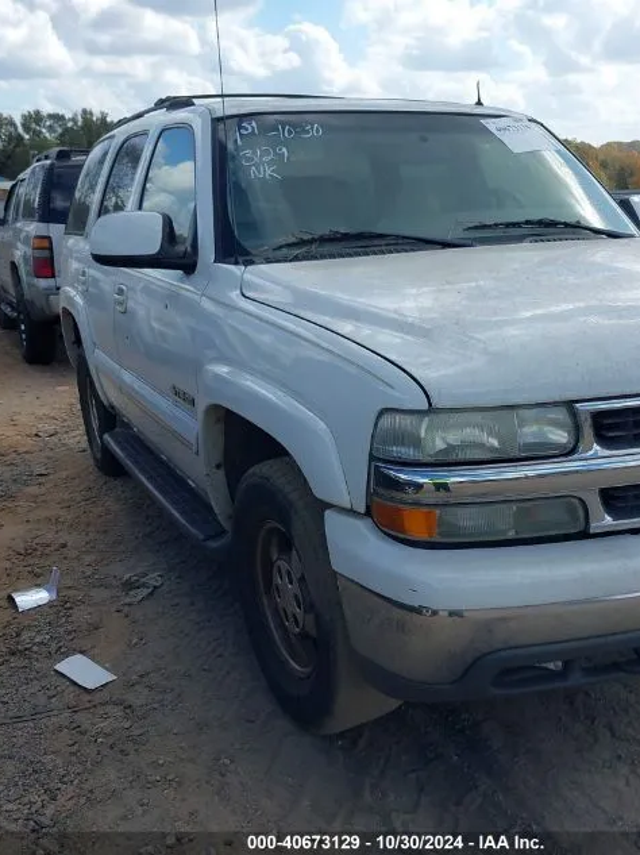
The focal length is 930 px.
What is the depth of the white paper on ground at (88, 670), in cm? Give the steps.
Endpoints: (54, 665), (116, 678)
Real size ≈ 23.3 cm
Size in the image = √((116 - 54)² + (678 - 665)²) = 63 px
Depth = focal length × real size / size in the image = 930 × 23.3 / 63 = 344.0 cm
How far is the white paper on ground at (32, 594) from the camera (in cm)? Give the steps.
Endpoints: (11, 602), (60, 573)
Real size ≈ 25.2 cm
Size in the image = √((60 - 11)² + (602 - 573)²) = 57 px
Depth = focal length × real size / size in the image = 930 × 25.2 / 57 = 411.2 cm
